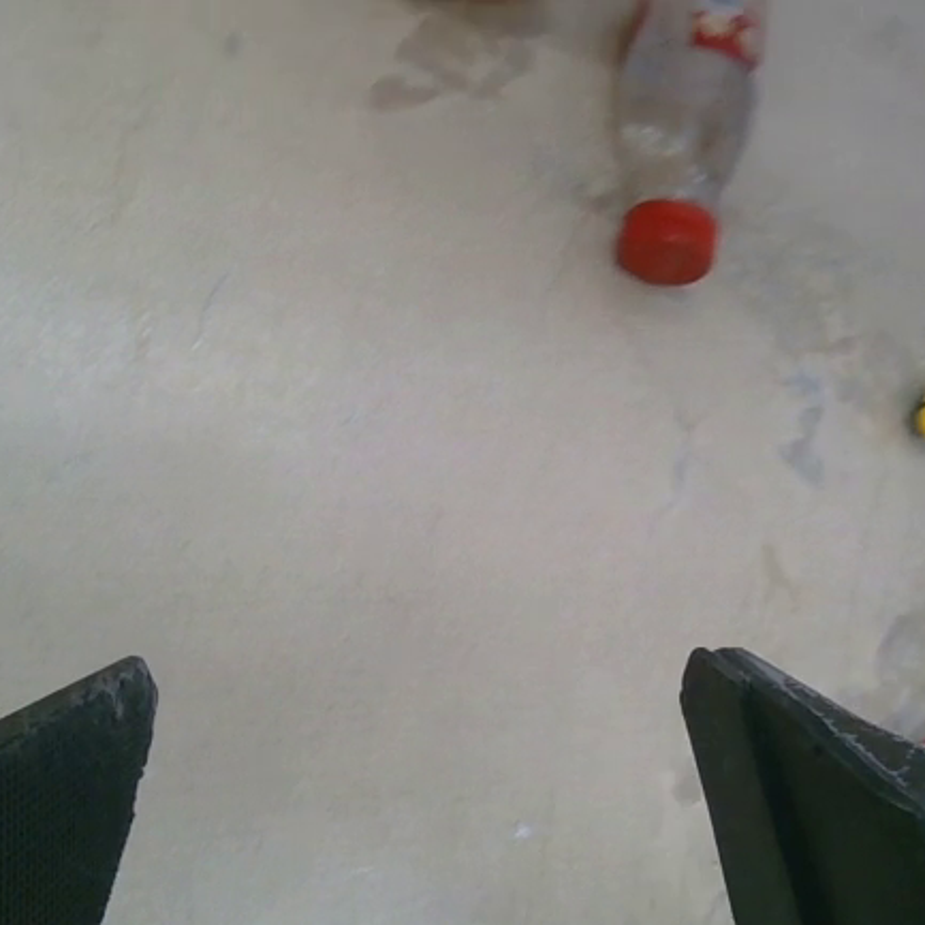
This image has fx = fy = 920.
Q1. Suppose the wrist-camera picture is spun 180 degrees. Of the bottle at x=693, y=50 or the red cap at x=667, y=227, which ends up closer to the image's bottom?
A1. The bottle

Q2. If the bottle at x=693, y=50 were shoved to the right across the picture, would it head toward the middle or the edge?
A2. The edge

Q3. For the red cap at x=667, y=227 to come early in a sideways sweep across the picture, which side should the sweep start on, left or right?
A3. Right

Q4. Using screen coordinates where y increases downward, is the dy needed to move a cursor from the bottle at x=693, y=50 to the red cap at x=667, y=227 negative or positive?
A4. Positive

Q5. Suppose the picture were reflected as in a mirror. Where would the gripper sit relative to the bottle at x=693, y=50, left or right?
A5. Right

